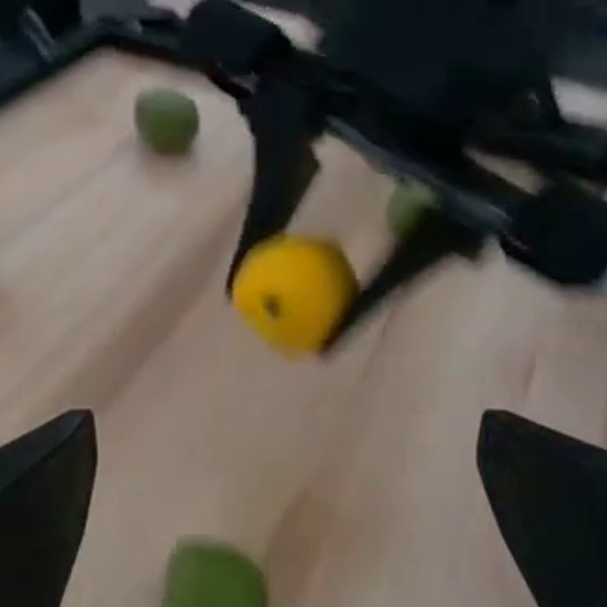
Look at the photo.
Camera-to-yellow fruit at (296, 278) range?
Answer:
24.9 cm
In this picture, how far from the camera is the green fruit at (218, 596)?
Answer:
23.0 cm
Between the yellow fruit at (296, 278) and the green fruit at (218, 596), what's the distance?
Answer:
12.8 cm
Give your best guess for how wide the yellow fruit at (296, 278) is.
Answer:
4.7 cm
